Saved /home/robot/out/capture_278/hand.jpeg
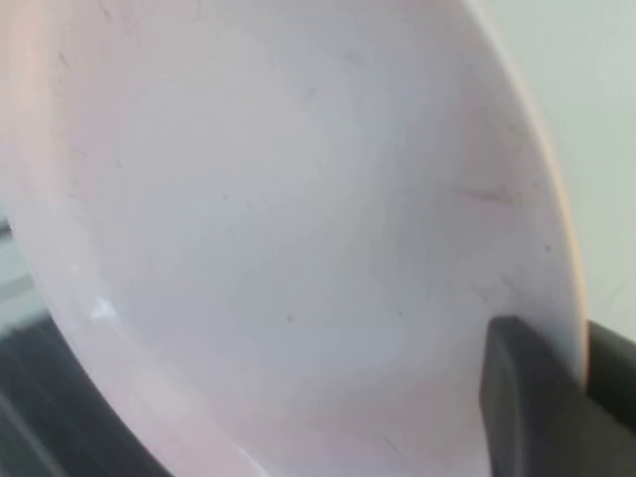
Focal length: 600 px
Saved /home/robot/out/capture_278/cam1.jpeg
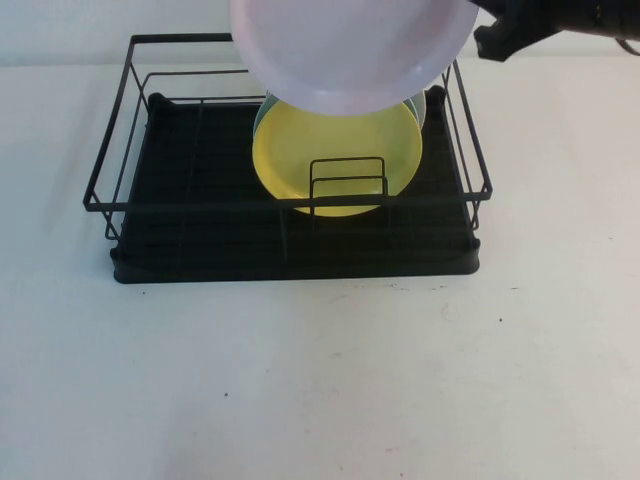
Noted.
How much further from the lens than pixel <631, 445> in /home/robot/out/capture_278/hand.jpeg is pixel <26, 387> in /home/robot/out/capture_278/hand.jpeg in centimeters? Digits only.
38.5
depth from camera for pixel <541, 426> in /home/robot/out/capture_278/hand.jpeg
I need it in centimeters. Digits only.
7.6
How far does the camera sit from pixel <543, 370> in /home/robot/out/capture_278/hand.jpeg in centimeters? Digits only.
9.1
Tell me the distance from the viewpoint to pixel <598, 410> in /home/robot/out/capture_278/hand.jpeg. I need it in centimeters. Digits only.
7.9
